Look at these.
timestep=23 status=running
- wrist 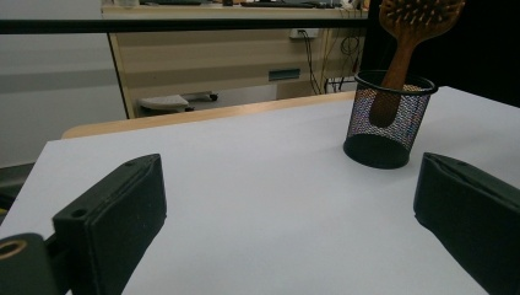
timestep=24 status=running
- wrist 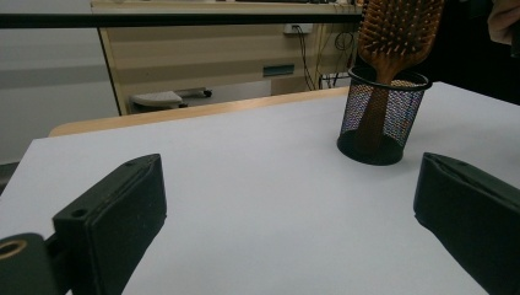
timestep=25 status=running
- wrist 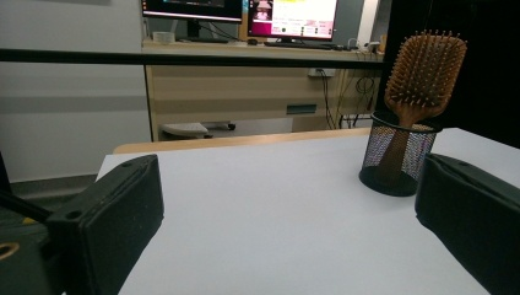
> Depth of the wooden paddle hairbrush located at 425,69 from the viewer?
0.366 m
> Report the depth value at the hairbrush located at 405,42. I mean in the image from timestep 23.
0.308 m
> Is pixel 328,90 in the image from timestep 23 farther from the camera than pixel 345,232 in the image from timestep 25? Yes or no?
yes
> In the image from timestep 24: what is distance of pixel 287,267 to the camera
0.196 m
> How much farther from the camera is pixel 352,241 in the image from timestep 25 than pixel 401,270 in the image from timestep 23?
0.076 m
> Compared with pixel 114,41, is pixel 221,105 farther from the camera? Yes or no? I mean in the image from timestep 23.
yes
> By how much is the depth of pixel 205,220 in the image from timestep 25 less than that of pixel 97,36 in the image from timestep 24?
0.842 m
